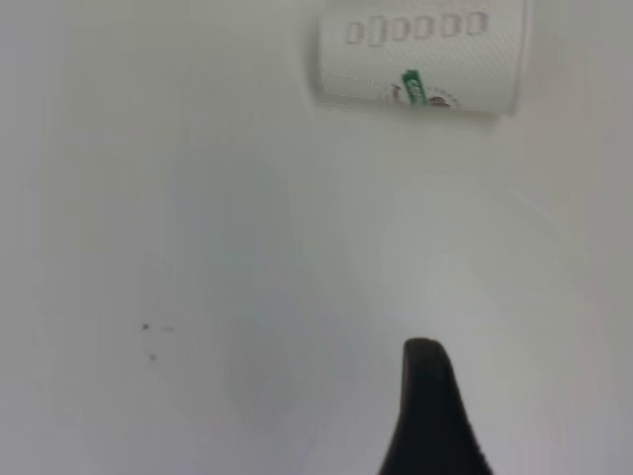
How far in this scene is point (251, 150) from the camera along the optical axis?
1.391ft

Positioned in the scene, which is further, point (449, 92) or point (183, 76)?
point (183, 76)

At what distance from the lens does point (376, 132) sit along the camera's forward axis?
42.3cm

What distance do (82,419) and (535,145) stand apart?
1.159ft

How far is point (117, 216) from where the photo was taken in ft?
1.38

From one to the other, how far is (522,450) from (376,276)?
0.14 m

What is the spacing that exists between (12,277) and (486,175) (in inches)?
12.98

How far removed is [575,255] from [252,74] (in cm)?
25.4

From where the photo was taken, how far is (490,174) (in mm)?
416

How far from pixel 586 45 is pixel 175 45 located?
28.9 centimetres

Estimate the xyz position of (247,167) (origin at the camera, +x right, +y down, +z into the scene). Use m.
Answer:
(-0.053, -0.054, 0.422)

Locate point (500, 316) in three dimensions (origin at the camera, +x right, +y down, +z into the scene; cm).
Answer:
(11.7, 4.7, 40.1)

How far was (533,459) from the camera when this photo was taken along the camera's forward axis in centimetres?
38.7

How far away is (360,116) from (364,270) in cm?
10.9

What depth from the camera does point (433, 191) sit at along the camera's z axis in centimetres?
41.5

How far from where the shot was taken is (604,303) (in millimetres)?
400

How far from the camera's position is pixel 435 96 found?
0.38 metres

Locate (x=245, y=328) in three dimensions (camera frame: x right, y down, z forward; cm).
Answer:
(-5.2, 5.6, 40.5)

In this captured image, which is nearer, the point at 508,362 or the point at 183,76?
the point at 508,362

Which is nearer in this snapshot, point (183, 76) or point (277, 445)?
point (277, 445)

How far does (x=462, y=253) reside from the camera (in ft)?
1.34
